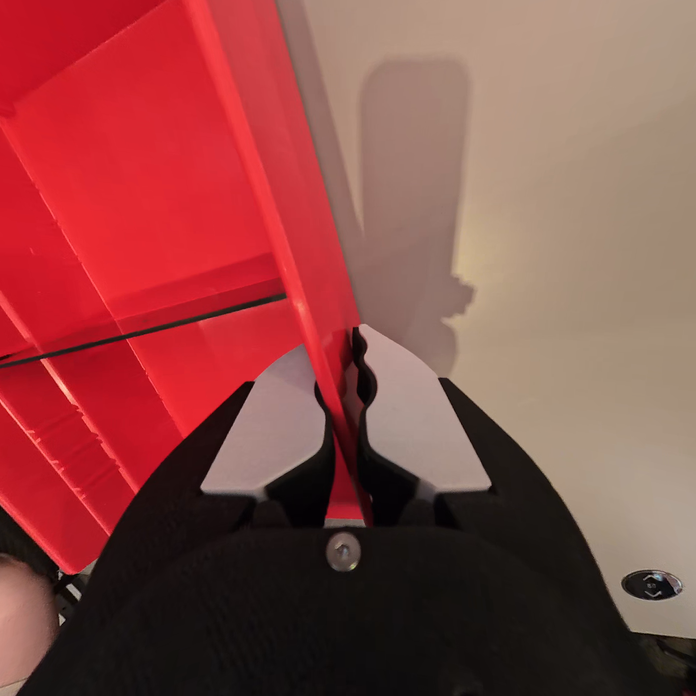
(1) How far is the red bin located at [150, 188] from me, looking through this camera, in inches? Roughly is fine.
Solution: Close to 7 in.
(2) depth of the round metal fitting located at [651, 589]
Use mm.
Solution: About 218 mm.
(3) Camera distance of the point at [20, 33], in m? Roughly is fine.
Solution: Roughly 0.13 m.
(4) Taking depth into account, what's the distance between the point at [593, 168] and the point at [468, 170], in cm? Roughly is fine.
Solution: Looks like 5 cm.
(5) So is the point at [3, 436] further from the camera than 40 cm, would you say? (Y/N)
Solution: N.
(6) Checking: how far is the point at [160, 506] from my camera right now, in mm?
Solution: Around 61 mm.
